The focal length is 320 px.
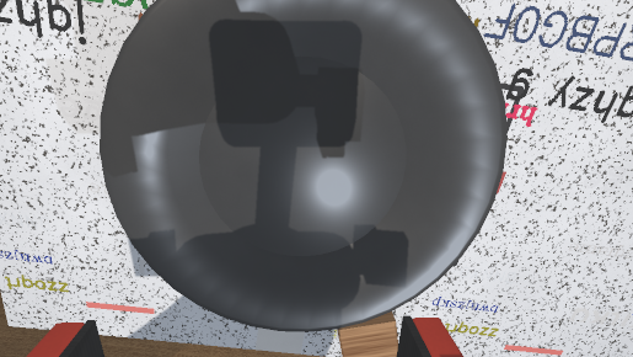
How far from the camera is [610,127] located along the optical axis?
19.8 centimetres

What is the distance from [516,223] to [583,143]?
5.9 cm

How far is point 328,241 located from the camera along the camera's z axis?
20.3 centimetres

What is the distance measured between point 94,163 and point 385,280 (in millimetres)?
191

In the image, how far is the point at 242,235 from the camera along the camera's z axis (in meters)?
0.197

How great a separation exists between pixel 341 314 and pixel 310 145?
11.0cm

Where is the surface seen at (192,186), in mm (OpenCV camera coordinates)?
(-74, 5, 181)

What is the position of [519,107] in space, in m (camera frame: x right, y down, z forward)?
(0.113, -0.039, 0.189)

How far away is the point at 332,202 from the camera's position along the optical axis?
194mm

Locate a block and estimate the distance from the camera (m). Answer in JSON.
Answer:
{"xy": [369, 340], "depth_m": 0.210}

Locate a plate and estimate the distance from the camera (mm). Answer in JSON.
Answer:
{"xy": [302, 140], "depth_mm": 180}

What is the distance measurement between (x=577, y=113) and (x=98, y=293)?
32.1 cm

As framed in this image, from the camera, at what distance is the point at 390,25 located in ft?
0.511

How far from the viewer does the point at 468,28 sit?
0.496 ft

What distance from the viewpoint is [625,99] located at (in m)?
0.193

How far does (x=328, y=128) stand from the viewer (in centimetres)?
17.9
